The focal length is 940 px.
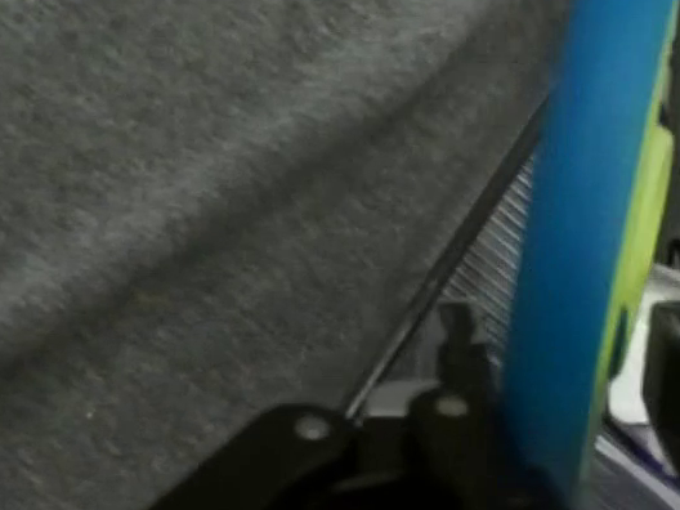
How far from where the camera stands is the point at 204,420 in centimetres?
20.4

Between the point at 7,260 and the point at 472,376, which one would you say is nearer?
the point at 472,376

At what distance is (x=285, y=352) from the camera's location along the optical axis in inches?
8.28

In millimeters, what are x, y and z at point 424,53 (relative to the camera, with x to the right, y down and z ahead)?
(21, -49, 228)

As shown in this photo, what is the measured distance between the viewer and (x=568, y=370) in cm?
13.0

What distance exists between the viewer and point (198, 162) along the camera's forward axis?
0.209 meters

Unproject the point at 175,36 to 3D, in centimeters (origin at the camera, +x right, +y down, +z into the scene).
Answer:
(-3.6, -4.8, 21.0)

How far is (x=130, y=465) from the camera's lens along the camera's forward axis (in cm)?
19.9

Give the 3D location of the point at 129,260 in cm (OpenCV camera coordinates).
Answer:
(-4.4, 0.1, 20.2)

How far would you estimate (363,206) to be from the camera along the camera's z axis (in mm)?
219

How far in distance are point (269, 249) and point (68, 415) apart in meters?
0.054

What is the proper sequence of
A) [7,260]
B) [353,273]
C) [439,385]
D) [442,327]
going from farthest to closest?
[353,273] > [7,260] > [442,327] > [439,385]

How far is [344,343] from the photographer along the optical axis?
21.5 cm

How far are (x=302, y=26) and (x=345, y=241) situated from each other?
5.0cm

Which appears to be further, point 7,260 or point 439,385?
point 7,260

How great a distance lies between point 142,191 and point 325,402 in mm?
61

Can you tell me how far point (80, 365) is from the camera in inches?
7.78

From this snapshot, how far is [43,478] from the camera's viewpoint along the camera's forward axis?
19.4cm

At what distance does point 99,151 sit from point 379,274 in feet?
0.220

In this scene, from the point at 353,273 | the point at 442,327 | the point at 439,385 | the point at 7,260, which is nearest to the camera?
the point at 439,385

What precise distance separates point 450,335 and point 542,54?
0.113 m

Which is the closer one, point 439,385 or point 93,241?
point 439,385

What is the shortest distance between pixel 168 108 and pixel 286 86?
2.7cm
